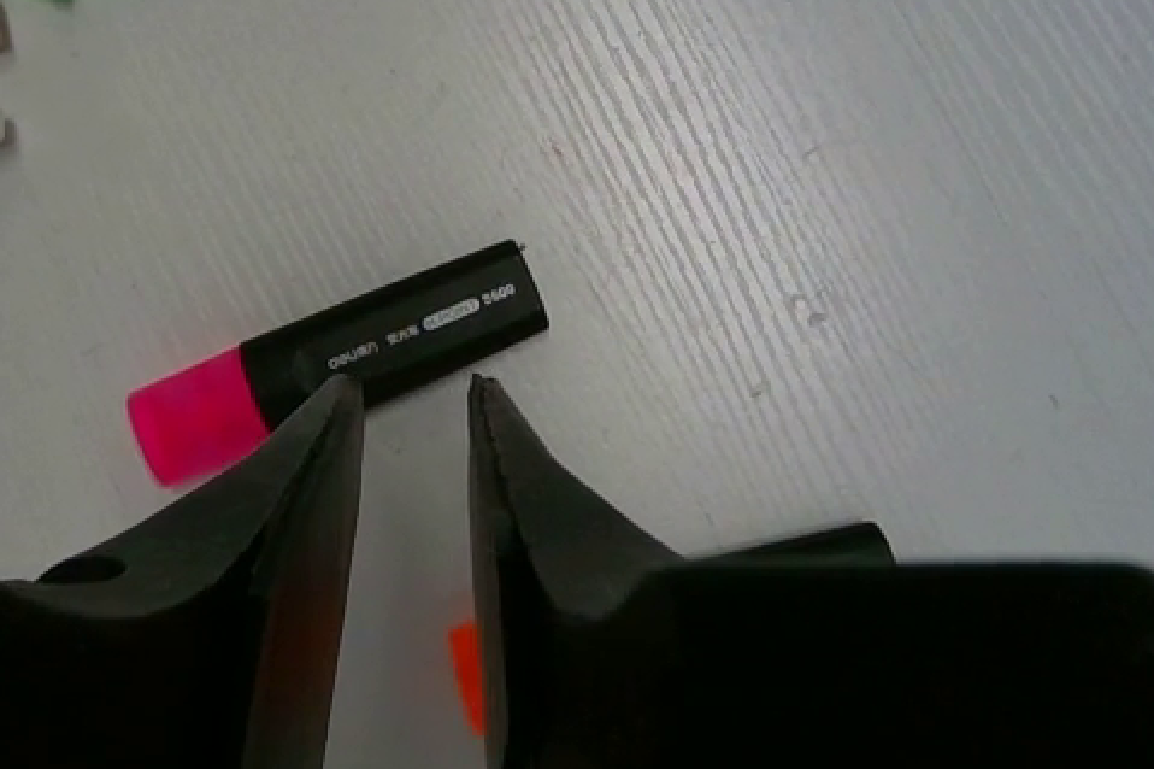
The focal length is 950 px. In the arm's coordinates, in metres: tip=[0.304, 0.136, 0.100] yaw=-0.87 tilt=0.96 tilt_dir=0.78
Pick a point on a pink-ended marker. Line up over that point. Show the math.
Pink-ended marker: at (401, 336)
Where the gripper would land: (466, 388)
Error right in the image ≈ -0.015 m
Error up in the image ≈ 0.012 m
Image right, in the arm's axes = (cos(yaw), sin(yaw)) = (cos(-0.87), sin(-0.87)) = (0.645, -0.764)
Image up, in the arm's axes = (-sin(yaw), cos(yaw)) = (0.764, 0.645)
Move = error right × image right + error up × image up = -0.015 × (0.645, -0.764) + 0.012 × (0.764, 0.645) = (-0.001, 0.019) m
New position = tip + move = (0.304, 0.136) + (-0.001, 0.019) = (0.303, 0.155) m
Distance to move = √((-0.001)² + 0.019²) = 0.019 m
Already lined up (within 0.02 m)? 0.019 < 0.02, so yes
